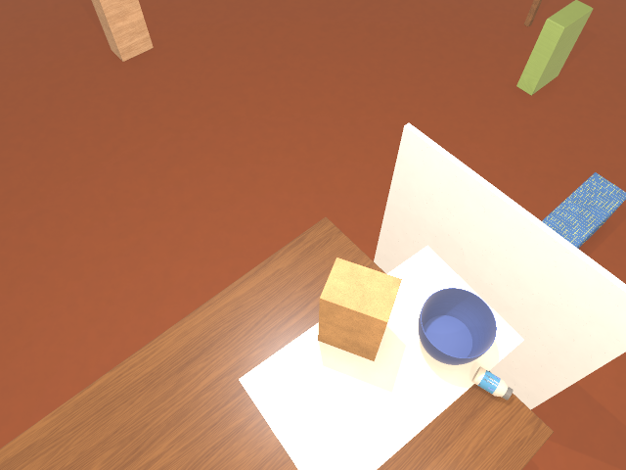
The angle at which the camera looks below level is 57 deg.
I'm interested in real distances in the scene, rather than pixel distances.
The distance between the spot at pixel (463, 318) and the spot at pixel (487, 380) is 6.8 inches.
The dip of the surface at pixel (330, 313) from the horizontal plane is 90 deg.
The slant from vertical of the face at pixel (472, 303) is 5 deg.
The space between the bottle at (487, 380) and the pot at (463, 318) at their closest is 0.9 inches.
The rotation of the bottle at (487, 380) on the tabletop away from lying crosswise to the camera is 35 deg.
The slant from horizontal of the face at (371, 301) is 0 deg.
